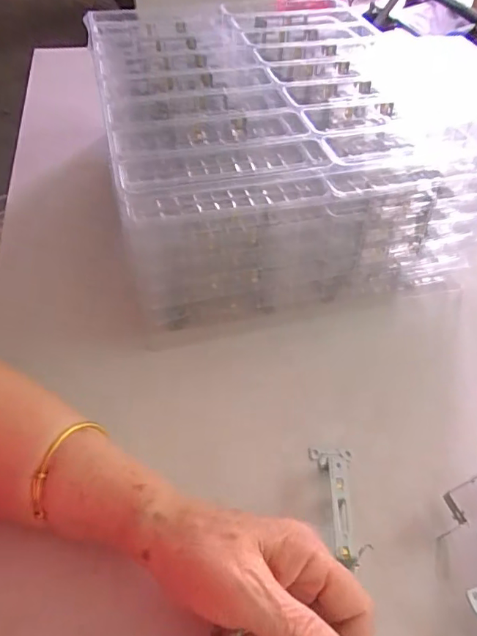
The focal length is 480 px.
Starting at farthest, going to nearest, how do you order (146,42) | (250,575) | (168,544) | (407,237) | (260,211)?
(146,42) > (407,237) > (260,211) > (168,544) > (250,575)

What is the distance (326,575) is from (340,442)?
0.141 meters

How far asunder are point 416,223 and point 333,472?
0.248 m

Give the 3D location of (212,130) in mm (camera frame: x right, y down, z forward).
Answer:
(-25, -177, 453)

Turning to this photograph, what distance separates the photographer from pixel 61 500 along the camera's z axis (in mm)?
306

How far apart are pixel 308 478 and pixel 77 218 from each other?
43.4cm

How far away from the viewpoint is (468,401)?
413 mm

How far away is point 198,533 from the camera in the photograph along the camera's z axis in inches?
10.48

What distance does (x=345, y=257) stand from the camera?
1.472 feet

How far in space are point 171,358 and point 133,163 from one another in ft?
0.568

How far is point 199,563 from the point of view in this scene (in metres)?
0.254

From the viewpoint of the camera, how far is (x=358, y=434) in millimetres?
395

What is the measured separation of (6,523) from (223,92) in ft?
1.376

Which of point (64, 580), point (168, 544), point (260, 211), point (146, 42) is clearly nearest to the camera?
point (168, 544)

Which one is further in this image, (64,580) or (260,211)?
(260,211)

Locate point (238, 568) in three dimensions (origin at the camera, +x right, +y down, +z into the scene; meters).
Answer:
(0.000, 0.124, 0.244)

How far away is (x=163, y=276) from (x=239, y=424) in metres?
0.141

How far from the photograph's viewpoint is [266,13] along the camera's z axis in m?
0.643

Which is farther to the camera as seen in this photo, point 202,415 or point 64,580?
point 202,415

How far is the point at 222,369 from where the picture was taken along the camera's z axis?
0.442 m

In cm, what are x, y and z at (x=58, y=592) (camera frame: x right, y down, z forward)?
(-11.2, 17.1, 31.6)

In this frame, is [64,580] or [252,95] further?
[252,95]

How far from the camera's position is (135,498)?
0.953 feet
